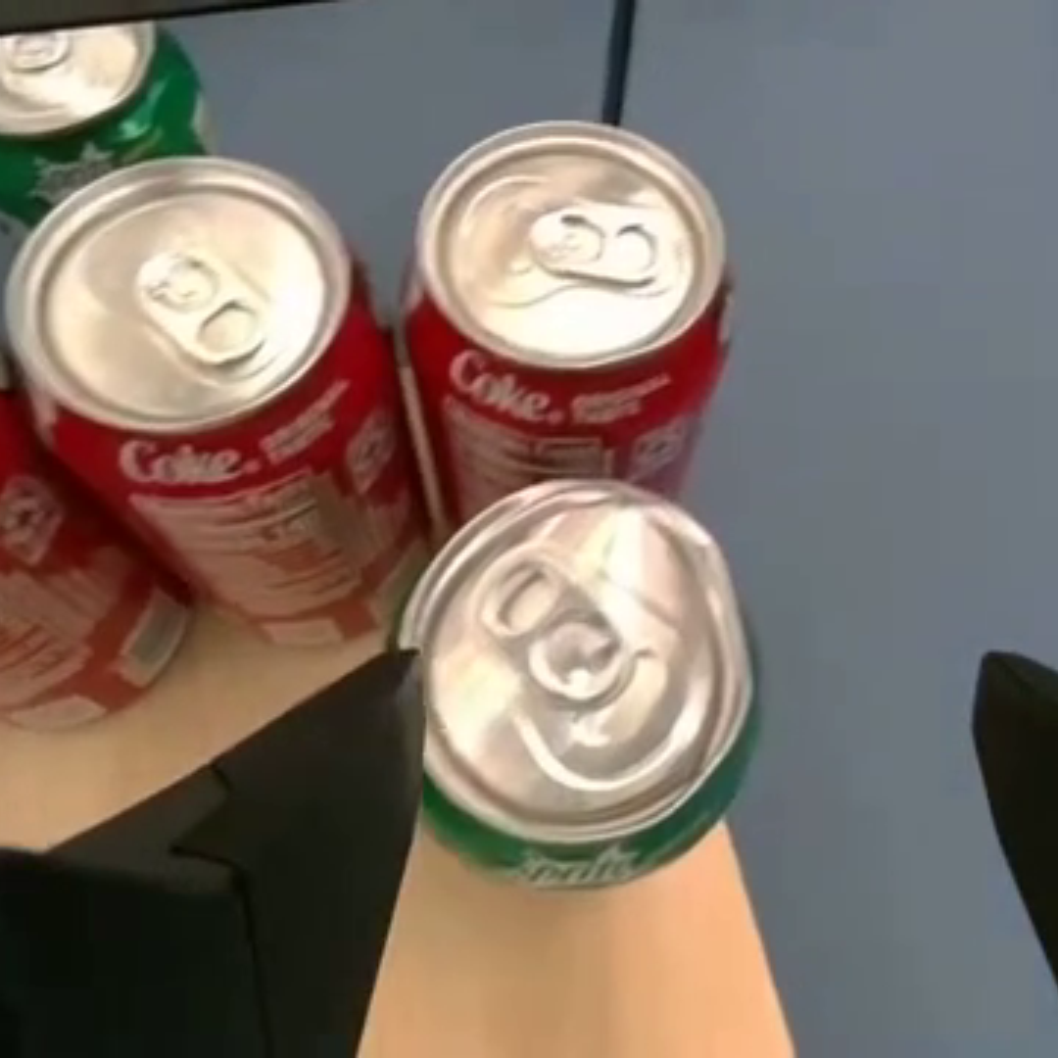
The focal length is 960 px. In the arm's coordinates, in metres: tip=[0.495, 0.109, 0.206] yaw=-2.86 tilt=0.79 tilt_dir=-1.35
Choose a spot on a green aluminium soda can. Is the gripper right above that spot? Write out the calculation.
Green aluminium soda can: at (568, 621)
Spot straight below the gripper: (685, 758)
Gap right in the picture ≈ -0.018 m
Gap up in the picture ≈ 0.019 m
Picture right, in the arm's axes = (cos(yaw), sin(yaw)) = (cos(-2.86), sin(-2.86)) = (-0.961, -0.278)
Picture up, in the arm's axes = (-sin(yaw), cos(yaw)) = (0.278, -0.961)
Move = gap right × picture right + gap up × picture up = -0.018 × (-0.961, -0.278) + 0.019 × (0.278, -0.961) = (0.023, -0.013) m
New position = tip + move = (0.495, 0.109) + (0.023, -0.013) = (0.518, 0.096) m
Length of the move = √(0.023² + (-0.013)²) = 0.026 m
Lined up (within 0.02 m)? 0.026 ≥ 0.02, so no
